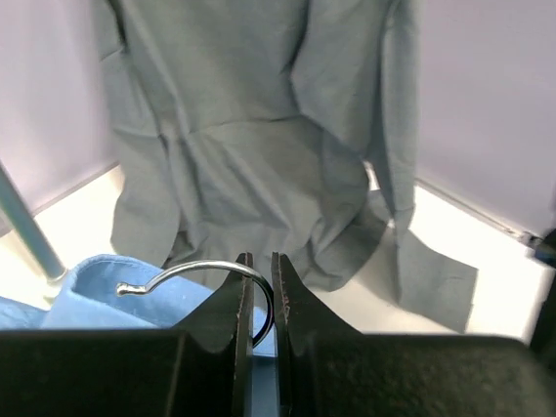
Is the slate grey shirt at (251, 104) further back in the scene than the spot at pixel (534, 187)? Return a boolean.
false
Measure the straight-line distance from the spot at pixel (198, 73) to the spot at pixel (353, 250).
33.2 cm
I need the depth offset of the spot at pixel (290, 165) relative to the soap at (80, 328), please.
I can't see the soap here.
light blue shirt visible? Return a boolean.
true
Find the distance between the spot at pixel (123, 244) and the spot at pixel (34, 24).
31.3 cm
